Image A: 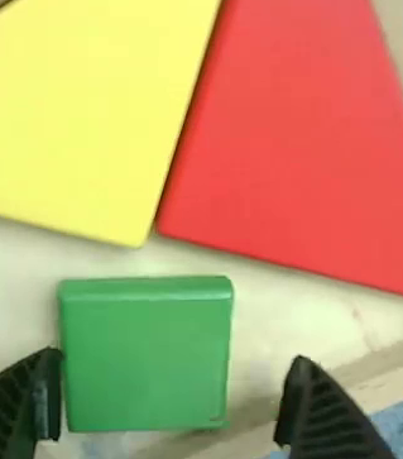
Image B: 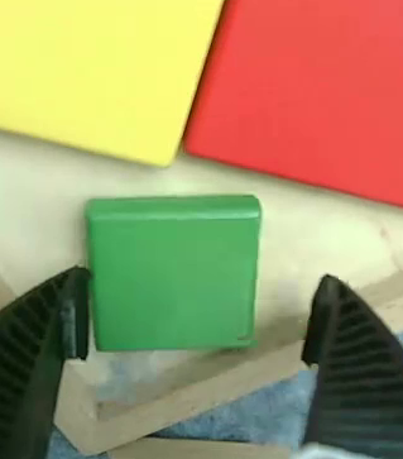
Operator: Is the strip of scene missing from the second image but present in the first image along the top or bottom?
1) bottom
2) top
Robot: 2)
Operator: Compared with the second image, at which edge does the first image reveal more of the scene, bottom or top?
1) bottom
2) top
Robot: 2)
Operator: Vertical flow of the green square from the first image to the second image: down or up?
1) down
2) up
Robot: 2)
